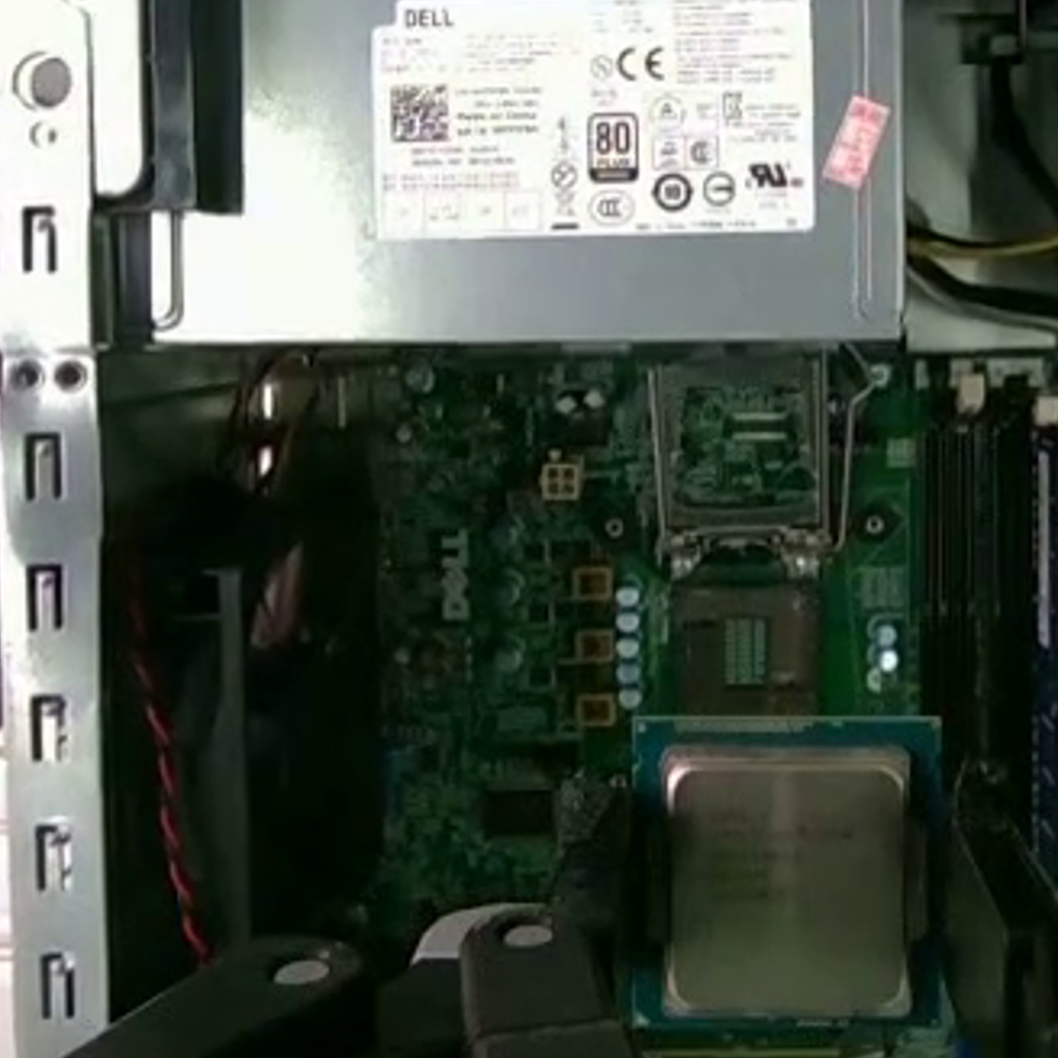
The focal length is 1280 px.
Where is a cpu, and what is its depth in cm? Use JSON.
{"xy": [788, 878], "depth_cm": 15.2}
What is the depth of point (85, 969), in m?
0.215
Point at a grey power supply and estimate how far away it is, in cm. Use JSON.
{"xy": [527, 114], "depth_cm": 22.6}
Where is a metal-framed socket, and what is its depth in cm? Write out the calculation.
Pixel: (746, 449)
Edge pixels: (655, 459), (826, 448)
Size in pixels = √((826 − 655)² + (459 − 448)²) = 171 px
True size ≈ 4.9 cm
Distance = focal length × true size ÷ size in pixels = 1280 × 4.9 ÷ 171 = 36.7 cm
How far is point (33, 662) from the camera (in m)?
0.213
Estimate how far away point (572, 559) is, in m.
0.370
